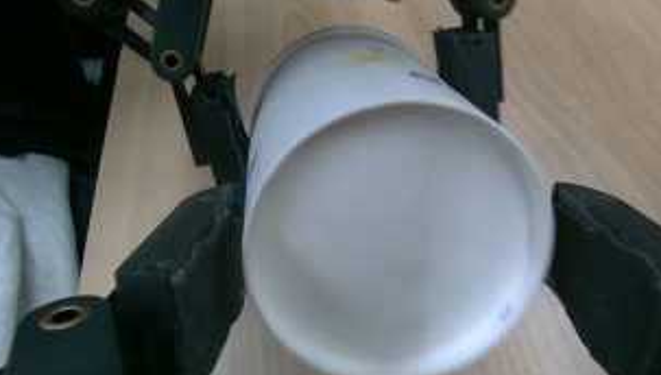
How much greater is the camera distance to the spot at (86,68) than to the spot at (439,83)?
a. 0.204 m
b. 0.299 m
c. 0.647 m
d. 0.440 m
b
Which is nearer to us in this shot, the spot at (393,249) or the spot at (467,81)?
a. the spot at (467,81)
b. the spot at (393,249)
b
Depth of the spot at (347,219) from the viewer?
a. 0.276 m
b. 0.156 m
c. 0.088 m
c
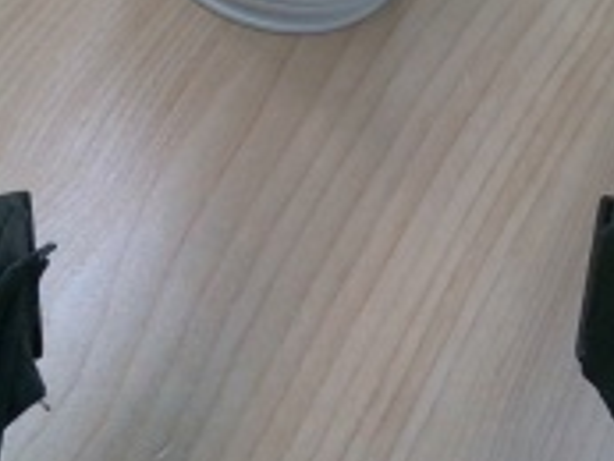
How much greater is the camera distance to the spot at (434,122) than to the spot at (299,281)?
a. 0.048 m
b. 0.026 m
b
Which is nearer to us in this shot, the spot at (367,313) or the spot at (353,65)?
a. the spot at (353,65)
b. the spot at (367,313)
b
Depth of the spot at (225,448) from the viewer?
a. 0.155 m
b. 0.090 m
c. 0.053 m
a
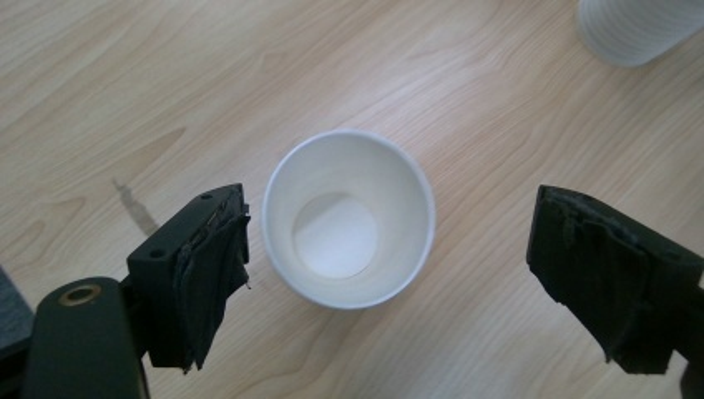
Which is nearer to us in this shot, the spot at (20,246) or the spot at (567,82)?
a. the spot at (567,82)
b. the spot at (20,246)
b
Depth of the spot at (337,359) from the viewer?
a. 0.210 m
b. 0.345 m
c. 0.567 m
a
